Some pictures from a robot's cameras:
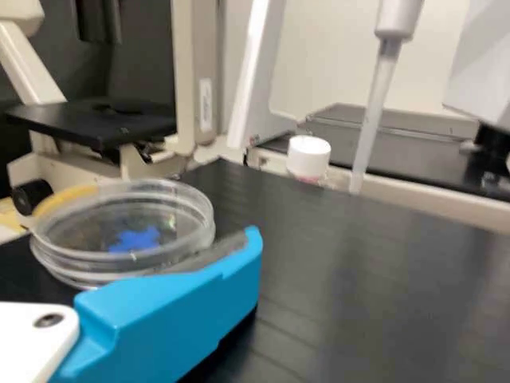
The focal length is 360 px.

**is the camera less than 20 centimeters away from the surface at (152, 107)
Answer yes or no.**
no

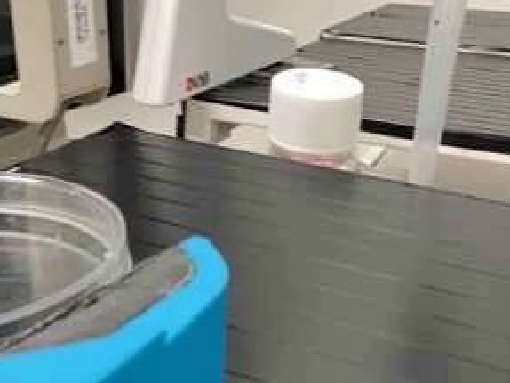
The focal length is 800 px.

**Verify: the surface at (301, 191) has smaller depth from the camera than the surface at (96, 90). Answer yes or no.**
yes

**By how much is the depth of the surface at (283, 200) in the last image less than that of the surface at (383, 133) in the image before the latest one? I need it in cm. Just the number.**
32.9

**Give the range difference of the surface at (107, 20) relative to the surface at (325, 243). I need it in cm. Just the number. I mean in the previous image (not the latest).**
17.4

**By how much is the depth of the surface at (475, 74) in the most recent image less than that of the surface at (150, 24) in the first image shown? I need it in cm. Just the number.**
39.9

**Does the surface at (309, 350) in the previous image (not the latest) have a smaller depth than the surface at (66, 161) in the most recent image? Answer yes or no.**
yes

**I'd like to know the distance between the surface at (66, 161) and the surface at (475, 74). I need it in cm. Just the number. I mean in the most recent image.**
34.2

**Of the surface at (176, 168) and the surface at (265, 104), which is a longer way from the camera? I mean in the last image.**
surface at (265, 104)

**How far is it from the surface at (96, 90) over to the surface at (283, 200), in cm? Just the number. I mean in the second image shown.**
17.2

